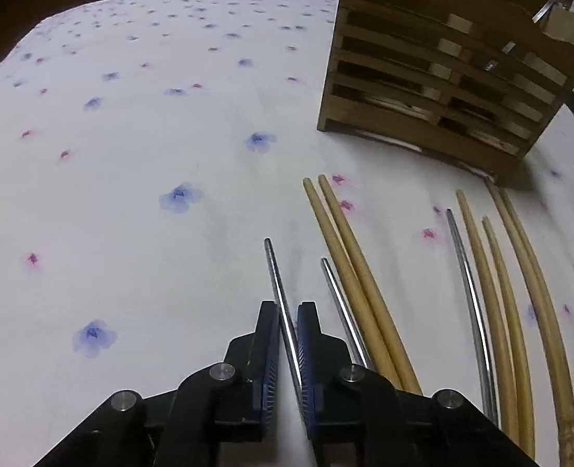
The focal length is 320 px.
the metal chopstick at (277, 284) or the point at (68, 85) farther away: the point at (68, 85)
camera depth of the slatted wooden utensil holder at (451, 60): 0.133 m
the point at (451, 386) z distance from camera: 0.114 m
